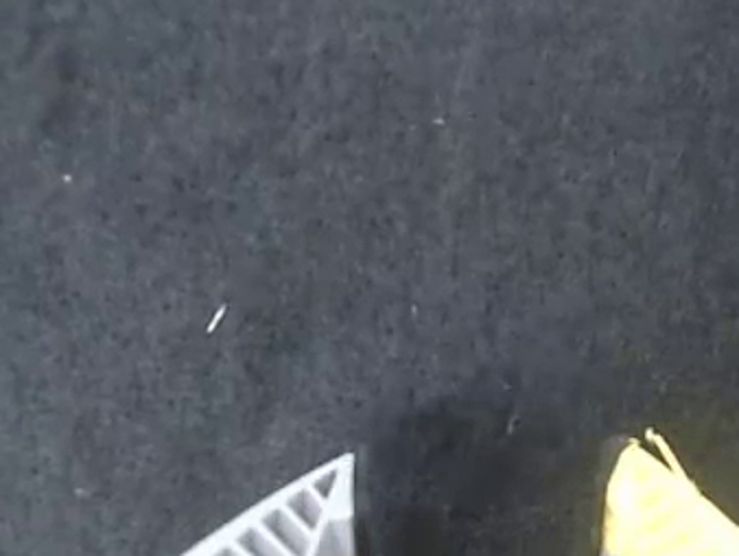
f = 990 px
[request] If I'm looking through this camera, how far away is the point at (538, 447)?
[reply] I'd say 13.6 cm.
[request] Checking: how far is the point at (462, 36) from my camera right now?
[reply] I'd estimate 14.1 cm.
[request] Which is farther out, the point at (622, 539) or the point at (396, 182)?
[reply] The point at (396, 182).
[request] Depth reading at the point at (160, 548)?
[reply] Approximately 13.5 cm.
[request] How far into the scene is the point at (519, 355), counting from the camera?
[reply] 13.7 cm or so.
